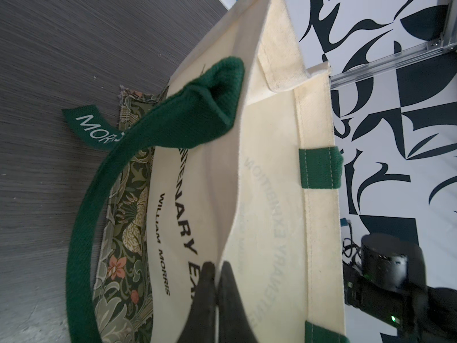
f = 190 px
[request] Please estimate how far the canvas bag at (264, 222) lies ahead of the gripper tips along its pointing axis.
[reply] 114 mm.
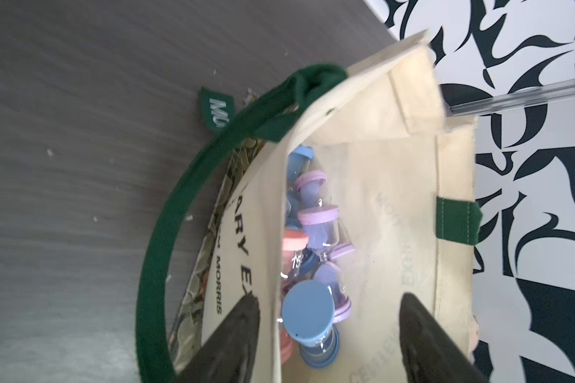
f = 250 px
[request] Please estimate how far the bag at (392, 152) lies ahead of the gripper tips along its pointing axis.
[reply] 175 mm.
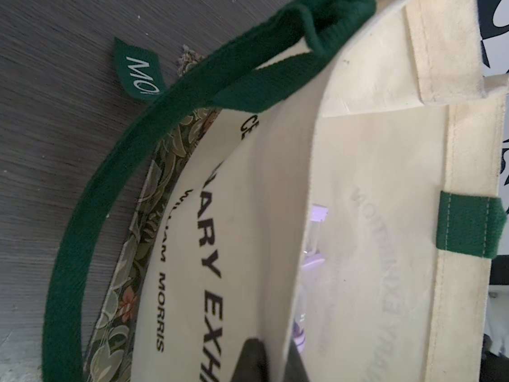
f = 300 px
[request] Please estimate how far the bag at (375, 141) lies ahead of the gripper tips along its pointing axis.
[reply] 162 mm.
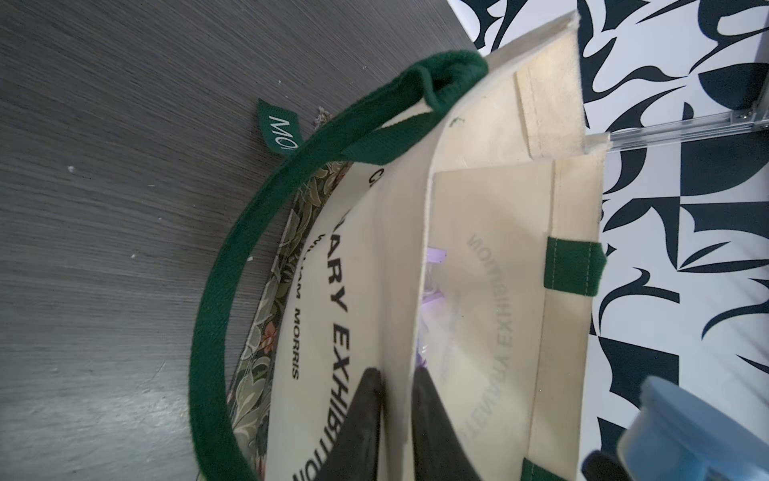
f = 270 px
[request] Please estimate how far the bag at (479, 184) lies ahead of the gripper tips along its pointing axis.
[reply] 167 mm.
